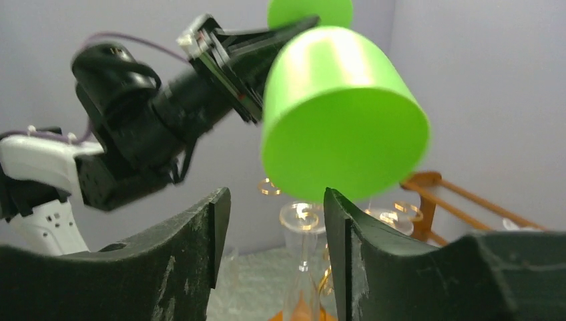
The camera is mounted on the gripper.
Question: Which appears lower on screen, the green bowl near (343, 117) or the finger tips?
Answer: the finger tips

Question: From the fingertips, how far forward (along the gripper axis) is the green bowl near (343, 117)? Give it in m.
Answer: 0.017

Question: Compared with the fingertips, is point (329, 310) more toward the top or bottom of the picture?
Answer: bottom

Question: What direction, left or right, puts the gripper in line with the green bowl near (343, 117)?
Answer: right

